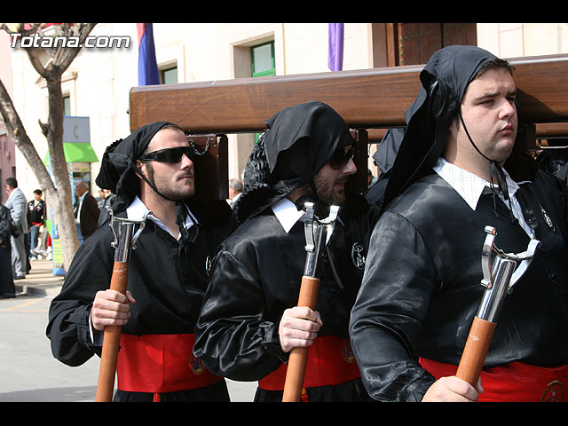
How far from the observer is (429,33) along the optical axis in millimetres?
10039

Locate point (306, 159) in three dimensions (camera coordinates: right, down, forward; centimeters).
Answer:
(8, -19, 255)

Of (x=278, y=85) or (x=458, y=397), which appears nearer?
(x=458, y=397)

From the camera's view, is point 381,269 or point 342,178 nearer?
point 381,269

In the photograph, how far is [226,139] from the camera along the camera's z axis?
3.10 metres

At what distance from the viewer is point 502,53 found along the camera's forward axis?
9156mm

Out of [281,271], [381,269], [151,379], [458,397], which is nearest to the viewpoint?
[458,397]

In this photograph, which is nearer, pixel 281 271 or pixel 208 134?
pixel 281 271

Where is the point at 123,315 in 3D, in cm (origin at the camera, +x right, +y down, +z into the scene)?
(-60, 38, 271)

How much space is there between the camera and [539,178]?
230cm

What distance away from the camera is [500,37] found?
29.8 ft

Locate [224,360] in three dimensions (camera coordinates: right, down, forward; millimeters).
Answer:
(-203, 507, 2502)

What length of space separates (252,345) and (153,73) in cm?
964

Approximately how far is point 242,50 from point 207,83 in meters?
11.9

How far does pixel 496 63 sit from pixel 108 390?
175 cm

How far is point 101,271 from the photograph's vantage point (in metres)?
3.07

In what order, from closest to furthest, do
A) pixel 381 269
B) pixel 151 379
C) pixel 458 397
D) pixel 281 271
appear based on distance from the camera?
pixel 458 397 < pixel 381 269 < pixel 281 271 < pixel 151 379

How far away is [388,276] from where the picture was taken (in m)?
1.99

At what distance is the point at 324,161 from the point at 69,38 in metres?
9.93

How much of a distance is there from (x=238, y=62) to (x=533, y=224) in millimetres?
12774

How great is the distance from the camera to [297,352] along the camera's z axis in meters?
2.24

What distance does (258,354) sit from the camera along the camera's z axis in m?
2.43

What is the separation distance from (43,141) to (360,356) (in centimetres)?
2128
